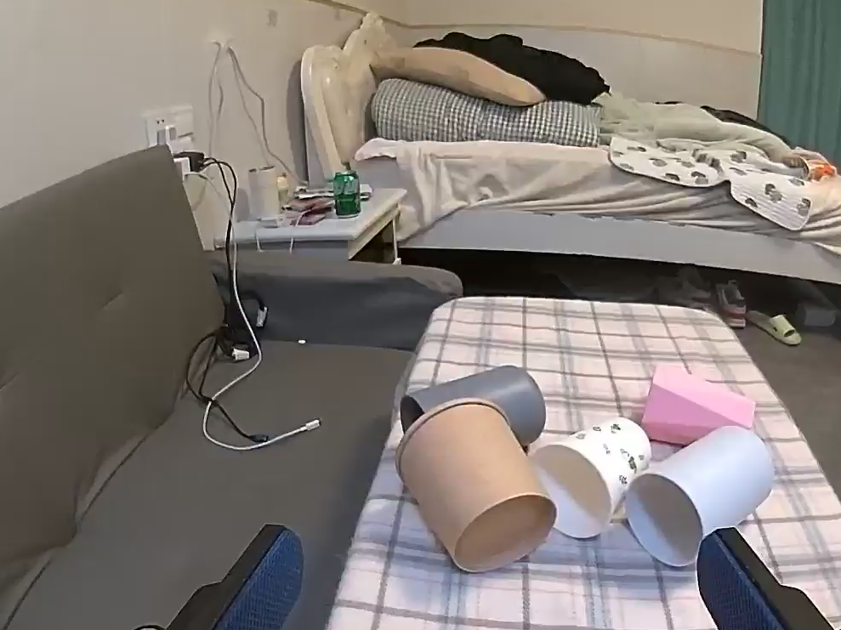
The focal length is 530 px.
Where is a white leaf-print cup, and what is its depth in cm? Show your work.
Pixel: (595, 473)
Edges: (579, 431), (614, 514)
Span in the image = sqrt((614 - 579)^2 + (514 - 431)^2) = 90 px
Actual span ≈ 6.2 cm
Distance from the camera = focal length * actual span / span in the image = 530 * 6.2 / 90 = 36.5 cm
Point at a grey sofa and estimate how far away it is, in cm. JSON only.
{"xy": [51, 401], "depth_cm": 55.0}
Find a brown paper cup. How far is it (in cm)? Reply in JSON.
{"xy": [480, 486], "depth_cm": 30.8}
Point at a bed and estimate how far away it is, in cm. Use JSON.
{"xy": [604, 189], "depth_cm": 157.6}
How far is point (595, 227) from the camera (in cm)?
162.9
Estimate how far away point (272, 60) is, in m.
1.26
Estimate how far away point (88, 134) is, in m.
0.67
